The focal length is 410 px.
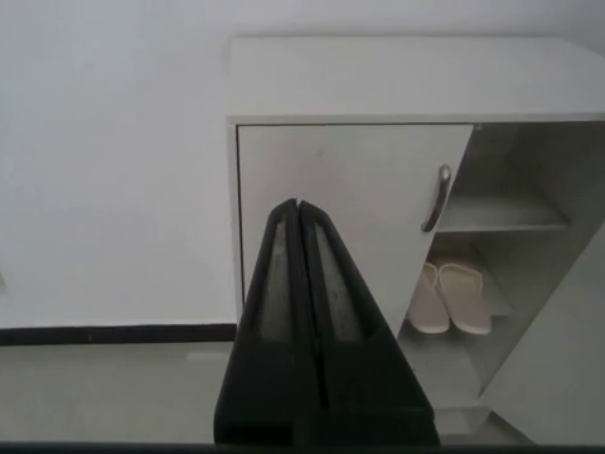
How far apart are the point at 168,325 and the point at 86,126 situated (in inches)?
20.00

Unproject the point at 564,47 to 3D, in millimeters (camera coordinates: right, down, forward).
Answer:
(366, -253, 620)

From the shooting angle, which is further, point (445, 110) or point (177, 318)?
point (177, 318)

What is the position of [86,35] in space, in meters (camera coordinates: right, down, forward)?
(-0.307, -0.271, 0.562)

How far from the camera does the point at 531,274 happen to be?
0.700 m

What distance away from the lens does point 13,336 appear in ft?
3.007

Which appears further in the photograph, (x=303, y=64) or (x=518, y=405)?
(x=518, y=405)

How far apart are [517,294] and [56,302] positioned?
0.927 meters

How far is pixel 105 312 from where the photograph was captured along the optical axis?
91.2 cm

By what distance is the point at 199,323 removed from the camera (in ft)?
3.180

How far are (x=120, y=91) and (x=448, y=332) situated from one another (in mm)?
813

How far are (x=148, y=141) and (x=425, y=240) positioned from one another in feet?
1.508

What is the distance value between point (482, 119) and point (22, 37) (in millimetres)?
607

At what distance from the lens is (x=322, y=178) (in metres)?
0.431

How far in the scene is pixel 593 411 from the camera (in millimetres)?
673

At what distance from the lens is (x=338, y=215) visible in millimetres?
466

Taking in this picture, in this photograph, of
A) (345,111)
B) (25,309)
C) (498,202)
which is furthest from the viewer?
(25,309)

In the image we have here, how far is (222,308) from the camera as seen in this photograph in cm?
94.9

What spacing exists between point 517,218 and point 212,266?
55.9 cm

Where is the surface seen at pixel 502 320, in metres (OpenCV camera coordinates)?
(0.358, 0.170, 0.780)

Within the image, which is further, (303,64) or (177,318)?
(177,318)

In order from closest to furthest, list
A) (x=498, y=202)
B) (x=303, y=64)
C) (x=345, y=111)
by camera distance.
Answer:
(x=345, y=111) → (x=303, y=64) → (x=498, y=202)

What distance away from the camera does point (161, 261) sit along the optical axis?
0.835 metres
